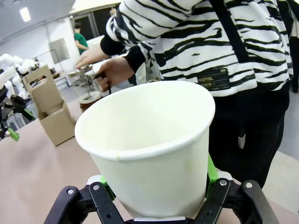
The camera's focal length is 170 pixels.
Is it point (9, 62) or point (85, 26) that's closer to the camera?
Point (9, 62).

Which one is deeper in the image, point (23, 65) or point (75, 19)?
Point (75, 19).

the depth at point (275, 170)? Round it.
Roughly 1.1 meters.

